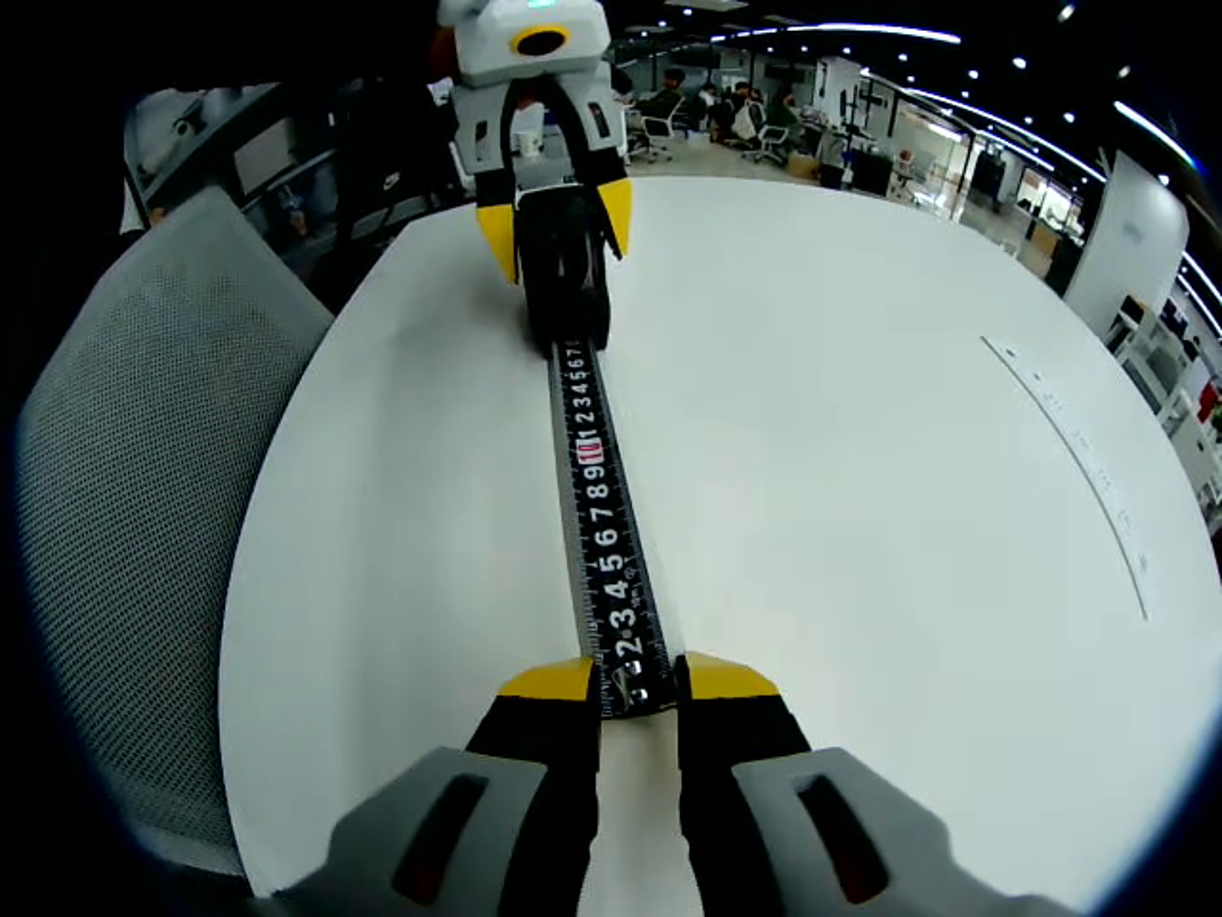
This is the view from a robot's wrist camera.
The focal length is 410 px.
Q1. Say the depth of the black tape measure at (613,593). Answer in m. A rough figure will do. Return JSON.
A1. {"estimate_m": 0.13}

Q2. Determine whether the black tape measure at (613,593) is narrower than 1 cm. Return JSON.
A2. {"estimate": false}

